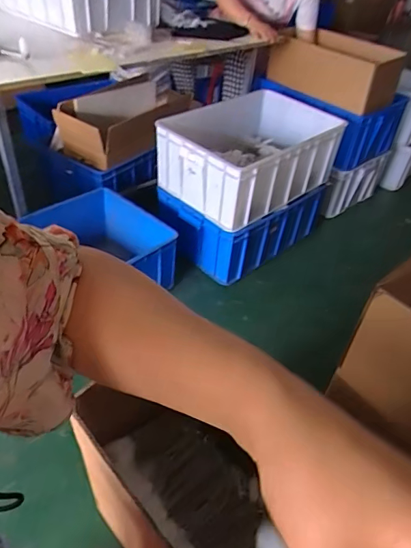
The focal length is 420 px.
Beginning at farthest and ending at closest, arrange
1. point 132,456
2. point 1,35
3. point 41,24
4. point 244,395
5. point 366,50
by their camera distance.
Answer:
1. point 1,35
2. point 41,24
3. point 366,50
4. point 132,456
5. point 244,395

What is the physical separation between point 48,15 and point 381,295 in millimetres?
1502

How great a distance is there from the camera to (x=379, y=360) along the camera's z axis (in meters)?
0.600

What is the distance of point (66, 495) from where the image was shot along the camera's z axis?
3.617 feet

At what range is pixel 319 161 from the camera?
147.6 centimetres

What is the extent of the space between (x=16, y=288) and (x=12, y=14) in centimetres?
183.0

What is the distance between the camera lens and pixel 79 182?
1.698 metres

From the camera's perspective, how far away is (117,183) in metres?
1.700

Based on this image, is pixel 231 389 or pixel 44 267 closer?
pixel 231 389

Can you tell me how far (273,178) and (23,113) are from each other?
142.2 cm

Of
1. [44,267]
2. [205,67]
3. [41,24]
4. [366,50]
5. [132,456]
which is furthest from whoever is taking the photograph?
[205,67]

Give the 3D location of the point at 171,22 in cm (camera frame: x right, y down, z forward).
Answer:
(-13.4, -97.8, 162.4)

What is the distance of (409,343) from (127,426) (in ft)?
1.848

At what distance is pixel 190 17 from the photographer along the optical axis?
5.307 feet

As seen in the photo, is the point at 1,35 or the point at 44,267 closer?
the point at 44,267

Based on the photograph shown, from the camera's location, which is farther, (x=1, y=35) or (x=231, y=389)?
(x=1, y=35)

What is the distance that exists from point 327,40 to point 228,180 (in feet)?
2.200

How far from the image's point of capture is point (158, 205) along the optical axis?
1.579 m

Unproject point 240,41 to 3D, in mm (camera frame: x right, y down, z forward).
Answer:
(125, -825, 1482)

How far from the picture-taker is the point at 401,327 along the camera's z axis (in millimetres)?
577

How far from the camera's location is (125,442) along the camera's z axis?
2.746 ft

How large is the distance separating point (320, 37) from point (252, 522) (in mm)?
1623

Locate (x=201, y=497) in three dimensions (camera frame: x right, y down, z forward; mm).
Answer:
(-7, 425, 796)
